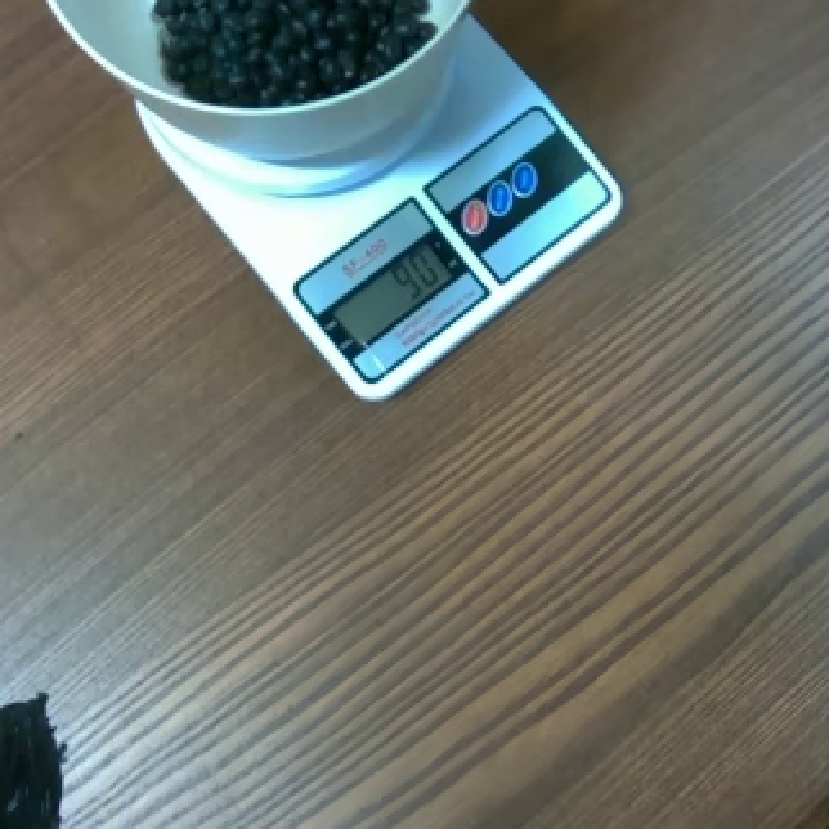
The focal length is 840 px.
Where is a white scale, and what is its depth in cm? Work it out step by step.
Pixel: (397, 258)
Edge pixels: (252, 264), (509, 58)
Apparent size = sqrt((509 - 252)^2 + (264 - 58)^2) = 329 px
Real size ≈ 15.0 cm
Depth = focal length * real size / apparent size = 840 * 15.0 / 329 = 38.3 cm
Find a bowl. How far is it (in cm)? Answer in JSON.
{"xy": [294, 132], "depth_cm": 30.1}
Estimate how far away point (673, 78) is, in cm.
40.7
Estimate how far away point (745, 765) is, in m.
0.353
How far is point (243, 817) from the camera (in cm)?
34.3
